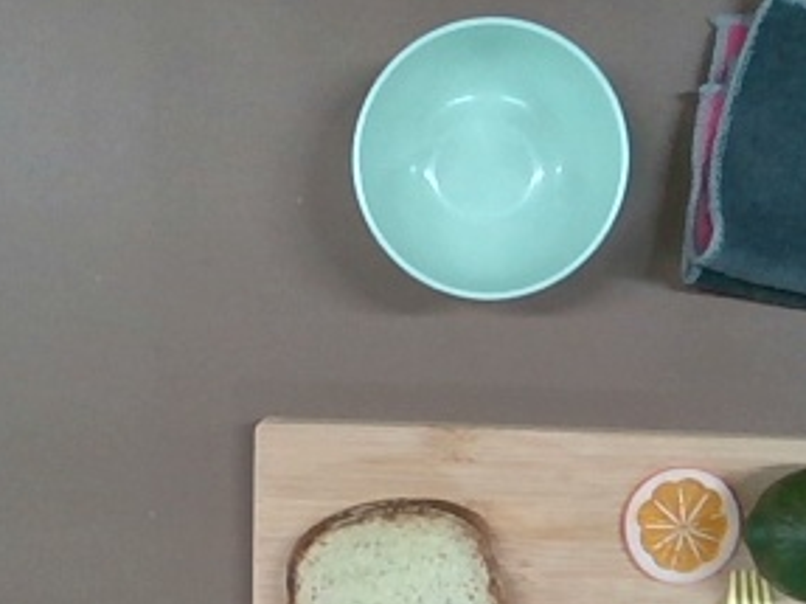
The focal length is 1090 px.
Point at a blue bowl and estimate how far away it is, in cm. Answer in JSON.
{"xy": [490, 158], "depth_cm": 51.4}
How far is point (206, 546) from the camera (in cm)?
56.0
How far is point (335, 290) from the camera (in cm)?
53.9
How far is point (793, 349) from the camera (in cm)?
53.9
